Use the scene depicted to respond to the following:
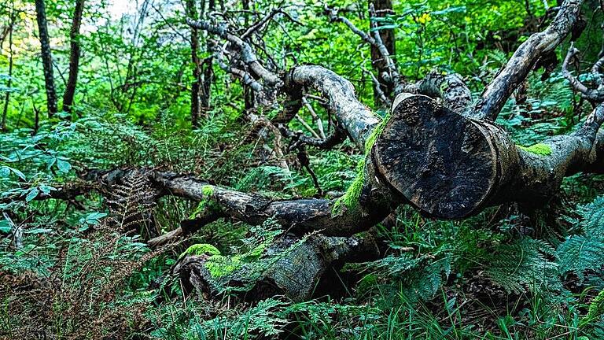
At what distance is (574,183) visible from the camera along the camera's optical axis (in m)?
3.47

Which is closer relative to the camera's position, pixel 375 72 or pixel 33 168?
pixel 33 168

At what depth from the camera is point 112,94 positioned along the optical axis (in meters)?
7.88

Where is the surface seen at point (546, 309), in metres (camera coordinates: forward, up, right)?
(2.16, -0.66, 1.16)

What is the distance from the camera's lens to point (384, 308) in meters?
2.37

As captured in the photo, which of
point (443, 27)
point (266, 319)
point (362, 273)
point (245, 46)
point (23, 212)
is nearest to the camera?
point (266, 319)

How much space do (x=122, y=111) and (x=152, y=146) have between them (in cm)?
356

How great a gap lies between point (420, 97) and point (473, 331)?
1.19m

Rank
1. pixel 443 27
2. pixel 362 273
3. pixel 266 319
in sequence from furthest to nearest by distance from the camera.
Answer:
pixel 443 27 → pixel 362 273 → pixel 266 319

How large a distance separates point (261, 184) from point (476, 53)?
5.06 m

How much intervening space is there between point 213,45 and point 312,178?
4068mm

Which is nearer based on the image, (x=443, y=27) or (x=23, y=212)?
(x=23, y=212)

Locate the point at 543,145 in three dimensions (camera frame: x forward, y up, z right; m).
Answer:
(2.56, 0.13, 1.35)

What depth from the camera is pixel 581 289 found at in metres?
2.47

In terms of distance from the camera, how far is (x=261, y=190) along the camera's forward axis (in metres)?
4.01

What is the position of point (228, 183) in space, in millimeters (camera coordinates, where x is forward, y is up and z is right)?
(4586, -138, -739)

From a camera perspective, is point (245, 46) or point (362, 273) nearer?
point (362, 273)

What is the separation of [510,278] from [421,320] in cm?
48

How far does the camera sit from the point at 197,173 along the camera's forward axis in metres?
4.24

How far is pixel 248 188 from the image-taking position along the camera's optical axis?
4.33 meters

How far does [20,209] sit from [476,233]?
4.16 metres

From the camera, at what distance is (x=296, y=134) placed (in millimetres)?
4512

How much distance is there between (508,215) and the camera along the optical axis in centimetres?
298
